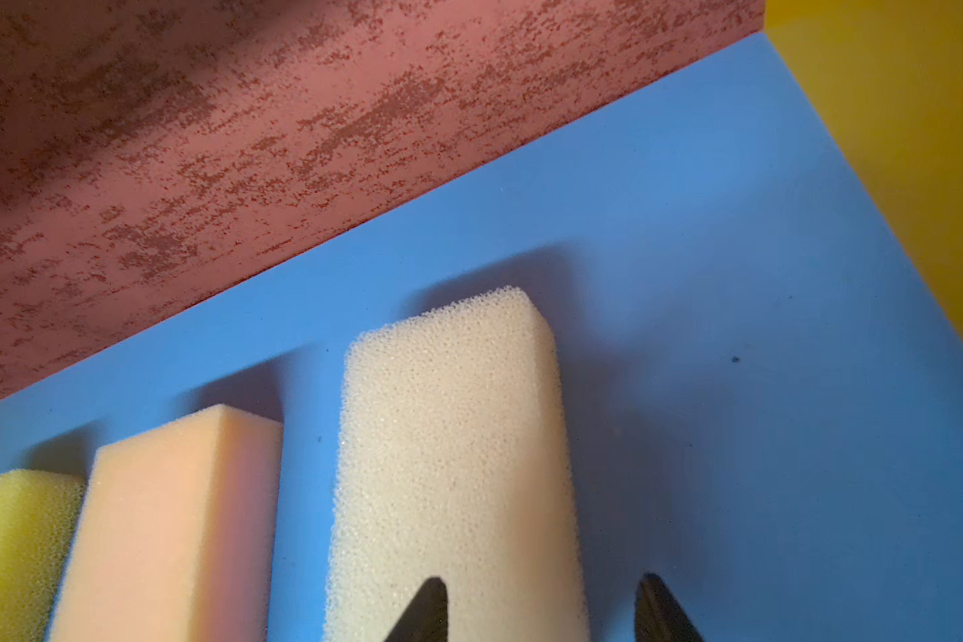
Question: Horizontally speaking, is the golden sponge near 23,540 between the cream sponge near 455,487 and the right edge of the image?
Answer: no

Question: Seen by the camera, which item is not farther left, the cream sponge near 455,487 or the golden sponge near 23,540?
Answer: the cream sponge

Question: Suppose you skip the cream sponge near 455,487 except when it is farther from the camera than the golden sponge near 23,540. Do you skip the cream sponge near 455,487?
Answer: yes

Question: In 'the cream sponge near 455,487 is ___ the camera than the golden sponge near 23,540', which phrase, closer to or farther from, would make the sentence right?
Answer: closer to

